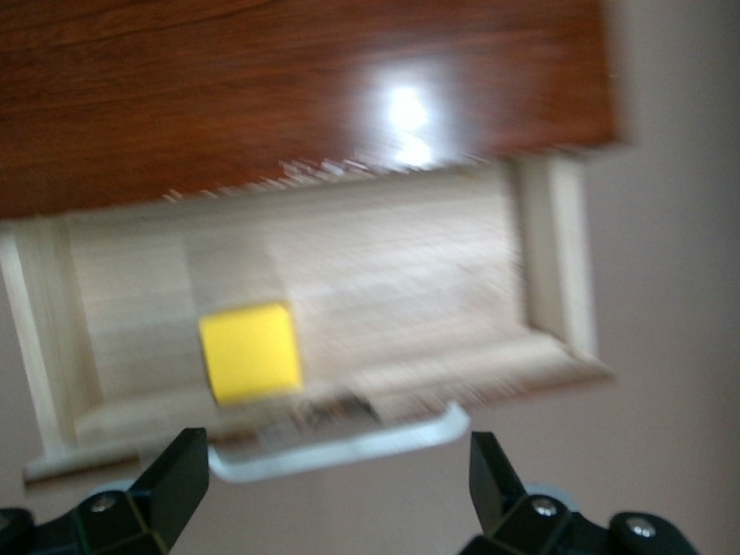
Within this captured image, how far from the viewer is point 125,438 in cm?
25.5

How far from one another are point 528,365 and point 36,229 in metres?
0.299

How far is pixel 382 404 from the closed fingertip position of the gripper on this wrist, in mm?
96

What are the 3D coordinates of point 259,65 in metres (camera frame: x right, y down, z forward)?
(-0.053, -0.100, 0.208)

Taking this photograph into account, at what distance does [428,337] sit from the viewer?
0.316m

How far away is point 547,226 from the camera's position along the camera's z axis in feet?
0.953

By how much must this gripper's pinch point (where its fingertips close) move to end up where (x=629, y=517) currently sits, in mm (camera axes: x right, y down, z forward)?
(68, -7, -65)

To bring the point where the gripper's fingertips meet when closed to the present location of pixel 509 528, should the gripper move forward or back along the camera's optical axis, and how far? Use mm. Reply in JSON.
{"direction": "back", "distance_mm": 67}

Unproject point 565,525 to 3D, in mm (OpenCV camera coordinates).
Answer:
(43, 55, 98)

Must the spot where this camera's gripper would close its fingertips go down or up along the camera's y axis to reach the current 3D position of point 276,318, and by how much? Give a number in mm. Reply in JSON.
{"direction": "up", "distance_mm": 37}

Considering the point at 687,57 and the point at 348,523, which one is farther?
the point at 348,523

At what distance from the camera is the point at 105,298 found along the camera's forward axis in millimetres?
287

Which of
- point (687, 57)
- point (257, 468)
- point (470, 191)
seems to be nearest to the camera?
point (257, 468)

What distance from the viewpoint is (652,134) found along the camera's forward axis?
39.1 cm

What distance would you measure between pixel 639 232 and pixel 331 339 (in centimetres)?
31.8

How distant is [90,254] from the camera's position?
0.284 meters

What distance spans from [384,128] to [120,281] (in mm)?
197

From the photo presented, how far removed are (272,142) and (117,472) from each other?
0.196 metres

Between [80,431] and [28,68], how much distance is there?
194 millimetres

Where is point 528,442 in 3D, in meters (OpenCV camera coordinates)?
(0.163, 0.170, 0.464)

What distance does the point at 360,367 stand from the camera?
11.78 inches

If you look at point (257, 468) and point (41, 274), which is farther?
point (257, 468)

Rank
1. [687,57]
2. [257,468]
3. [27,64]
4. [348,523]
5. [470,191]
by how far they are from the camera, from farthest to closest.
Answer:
[348,523], [687,57], [470,191], [257,468], [27,64]

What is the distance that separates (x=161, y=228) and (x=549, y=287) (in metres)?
0.258

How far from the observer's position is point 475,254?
316mm

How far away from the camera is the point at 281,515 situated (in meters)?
0.434

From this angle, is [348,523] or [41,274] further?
[348,523]
